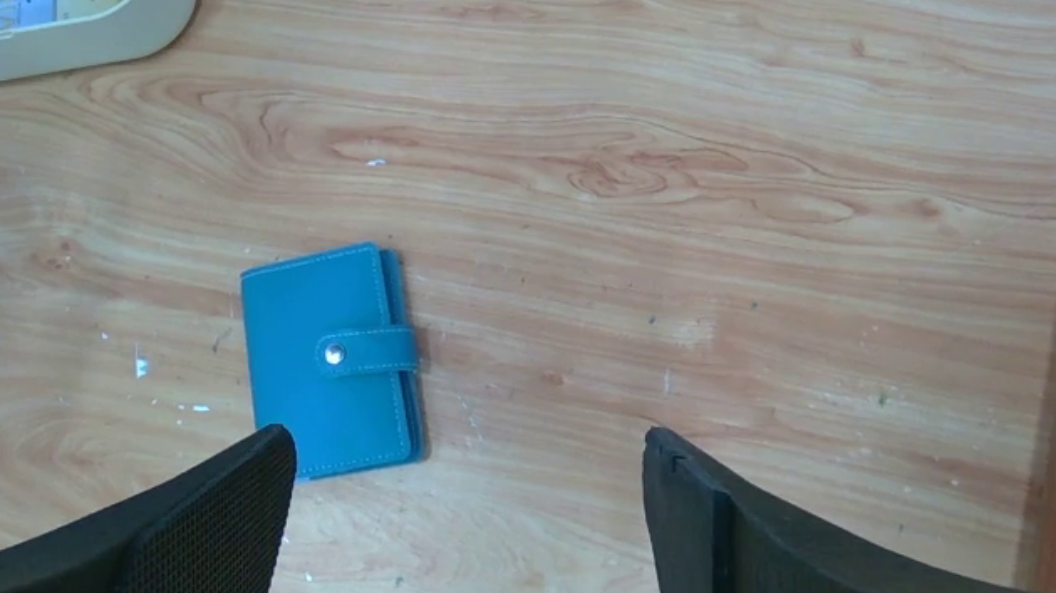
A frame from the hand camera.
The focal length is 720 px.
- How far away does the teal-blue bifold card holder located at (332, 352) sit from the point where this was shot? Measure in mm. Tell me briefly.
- Estimated at 330 mm.
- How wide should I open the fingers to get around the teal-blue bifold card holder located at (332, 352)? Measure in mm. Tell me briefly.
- Just about 81 mm.
